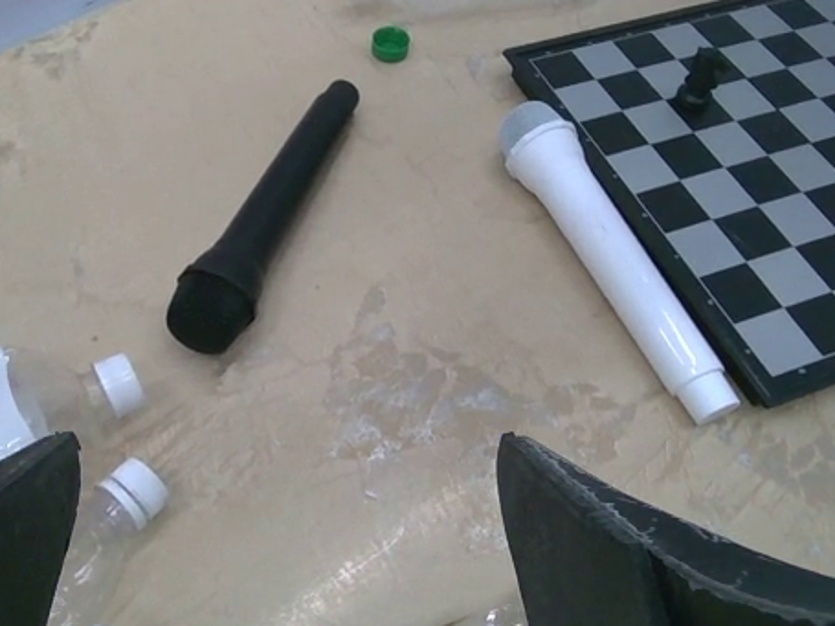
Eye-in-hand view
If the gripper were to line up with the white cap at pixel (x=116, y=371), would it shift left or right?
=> Left.
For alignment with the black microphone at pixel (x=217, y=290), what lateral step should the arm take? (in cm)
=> 5.0 centimetres left.
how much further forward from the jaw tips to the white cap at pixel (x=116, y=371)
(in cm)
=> 14.4 centimetres.
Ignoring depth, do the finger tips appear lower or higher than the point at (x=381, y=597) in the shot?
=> Higher.
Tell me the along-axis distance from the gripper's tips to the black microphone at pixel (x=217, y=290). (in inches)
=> 7.9 inches.
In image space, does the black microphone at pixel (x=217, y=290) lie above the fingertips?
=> Yes.
